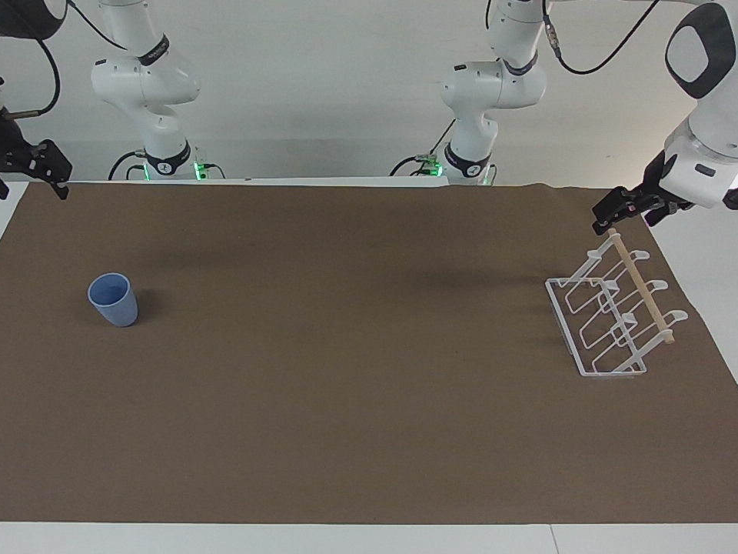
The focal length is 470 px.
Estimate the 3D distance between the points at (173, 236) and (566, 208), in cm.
97.9
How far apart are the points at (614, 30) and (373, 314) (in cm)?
136.8
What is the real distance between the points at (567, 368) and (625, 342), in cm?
14.4
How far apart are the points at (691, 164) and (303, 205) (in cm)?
79.8
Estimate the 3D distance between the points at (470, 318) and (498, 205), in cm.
36.0
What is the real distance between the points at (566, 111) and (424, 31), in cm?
69.4
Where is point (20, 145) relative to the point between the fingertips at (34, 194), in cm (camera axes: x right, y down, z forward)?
3.9, -4.9, -9.8
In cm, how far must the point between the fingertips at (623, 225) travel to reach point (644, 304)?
19.0
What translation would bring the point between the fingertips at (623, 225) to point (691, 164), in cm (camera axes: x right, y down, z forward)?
-4.7, -5.2, -19.5
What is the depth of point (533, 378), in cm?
93.4
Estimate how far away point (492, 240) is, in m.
1.136
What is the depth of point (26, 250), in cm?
110.1
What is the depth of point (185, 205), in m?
1.195
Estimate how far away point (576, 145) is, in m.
1.955
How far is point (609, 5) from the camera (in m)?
1.495
